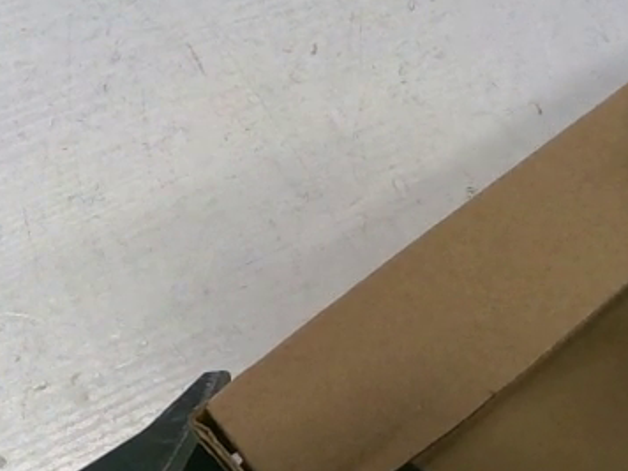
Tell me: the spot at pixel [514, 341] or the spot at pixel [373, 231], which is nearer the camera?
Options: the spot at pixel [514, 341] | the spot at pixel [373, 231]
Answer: the spot at pixel [514, 341]
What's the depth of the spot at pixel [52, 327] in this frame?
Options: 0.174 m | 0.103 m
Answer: 0.174 m
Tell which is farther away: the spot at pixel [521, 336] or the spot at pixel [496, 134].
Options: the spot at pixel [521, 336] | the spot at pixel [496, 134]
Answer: the spot at pixel [496, 134]
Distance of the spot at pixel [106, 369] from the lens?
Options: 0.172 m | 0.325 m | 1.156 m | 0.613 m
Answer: 0.172 m
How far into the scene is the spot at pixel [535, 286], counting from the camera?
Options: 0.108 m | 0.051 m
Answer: 0.108 m
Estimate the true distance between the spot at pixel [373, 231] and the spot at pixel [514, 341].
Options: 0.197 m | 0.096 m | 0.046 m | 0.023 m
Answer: 0.096 m
